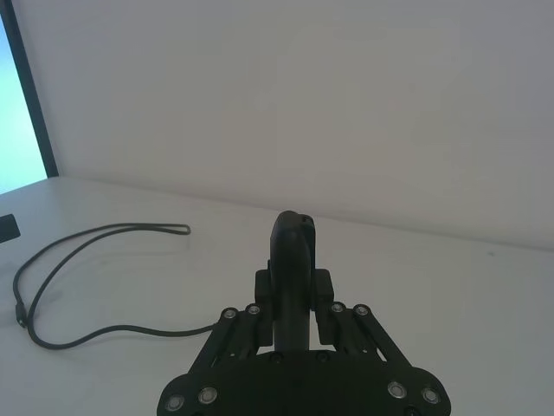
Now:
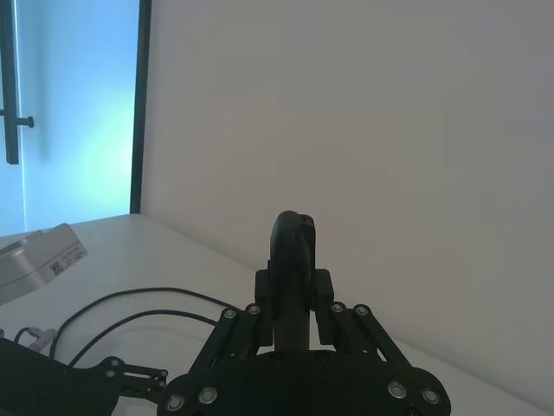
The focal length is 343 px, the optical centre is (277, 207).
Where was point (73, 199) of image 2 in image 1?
out of view
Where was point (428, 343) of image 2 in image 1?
[339, 216]
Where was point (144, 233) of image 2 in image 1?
[68, 192]
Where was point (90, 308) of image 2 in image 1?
[35, 258]
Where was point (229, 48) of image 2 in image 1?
out of view
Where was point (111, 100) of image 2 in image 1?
out of view
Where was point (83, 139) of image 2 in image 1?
out of view
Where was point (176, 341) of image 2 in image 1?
[126, 262]
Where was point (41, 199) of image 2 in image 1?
out of view
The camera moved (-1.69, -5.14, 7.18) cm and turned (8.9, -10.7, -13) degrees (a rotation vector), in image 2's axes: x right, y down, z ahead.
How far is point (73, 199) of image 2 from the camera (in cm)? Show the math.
Match in image 1: out of view, so can't triangulate
Estimated depth ≈ 111.6 cm
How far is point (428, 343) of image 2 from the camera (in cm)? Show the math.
Match in image 1: (339, 216)
Lens distortion: small
Corrected for the turn = (339, 216) rotated by (-8.9, 10.7, 13) degrees = (400, 294)
Parallax in y = 294 − 343 = -49 px
Pixels from centre = 294 − 207 = 87 px
Depth = (focal length × move down − pixels from centre × move ahead) / parallax = (343 × (-5.14) − 87 × 7.18) / (-49) = (-1763.02 − 624.66) / (-49) = -2387.68 / (-49) = 48.7 cm
